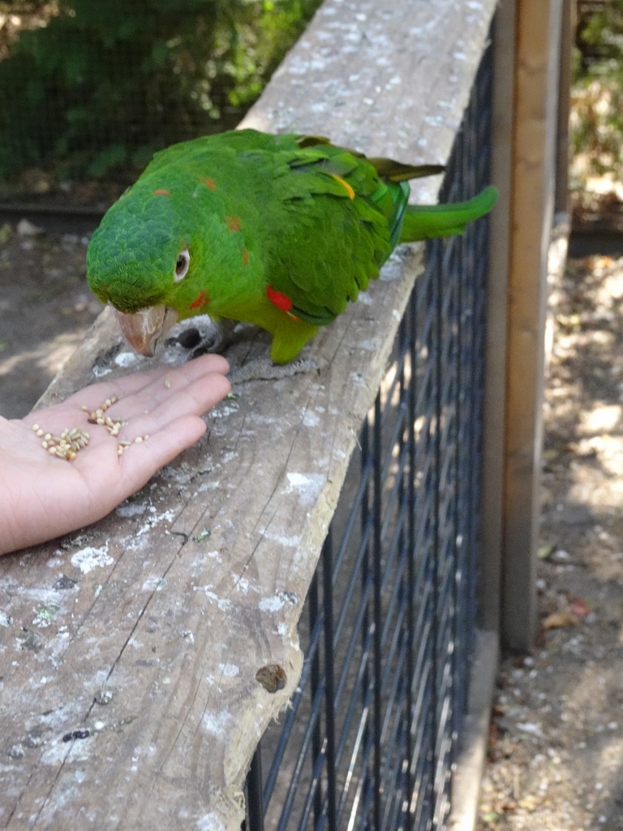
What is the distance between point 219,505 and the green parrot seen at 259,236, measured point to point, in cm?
My estimate is 19.0 cm.
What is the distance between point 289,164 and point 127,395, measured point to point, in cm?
My estimate is 16.7 cm.
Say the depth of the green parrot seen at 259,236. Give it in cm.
The camera is 76.9 cm from the green parrot seen at 259,236.
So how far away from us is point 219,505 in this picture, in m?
About 0.631 m from the camera.
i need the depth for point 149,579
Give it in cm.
It's about 59.3 cm away.
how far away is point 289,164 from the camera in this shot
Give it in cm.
Somewhere near 78.8 cm.
